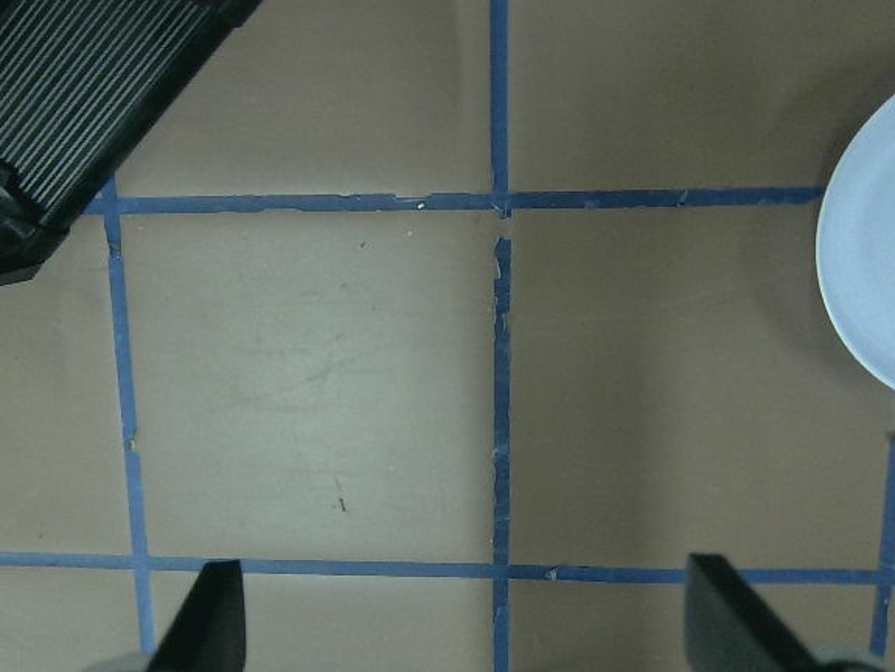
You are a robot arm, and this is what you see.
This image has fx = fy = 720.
1. Measure how far the plate @ (855, 235) is from the gripper's fingertips.
(A) 22.3 cm
(B) 37.2 cm
(B) 37.2 cm
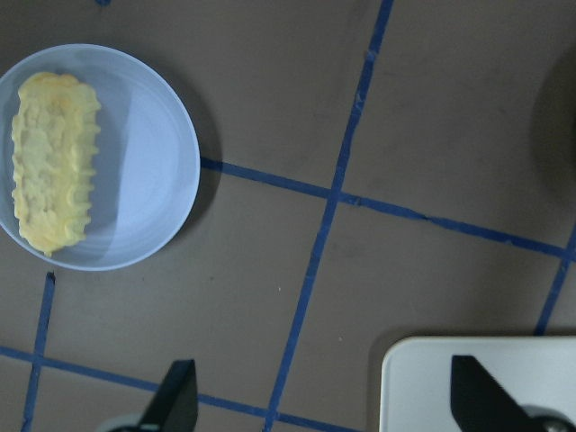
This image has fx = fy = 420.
2. Measure how far the plate @ (147, 162) is from the gripper's fingertips.
(A) 13.5 cm
(B) 29.3 cm
(B) 29.3 cm
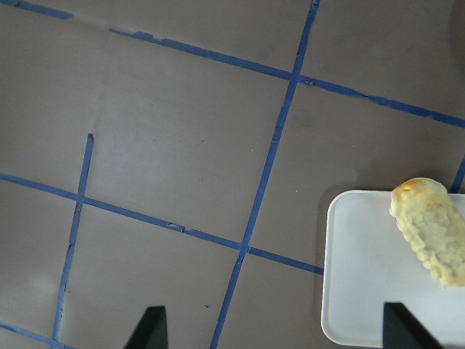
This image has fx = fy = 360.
3. Measure how far the bread @ (430, 223) is from the gripper's fingertips.
(A) 64.1 cm
(B) 32.5 cm
(C) 8.3 cm
(D) 16.5 cm
(B) 32.5 cm
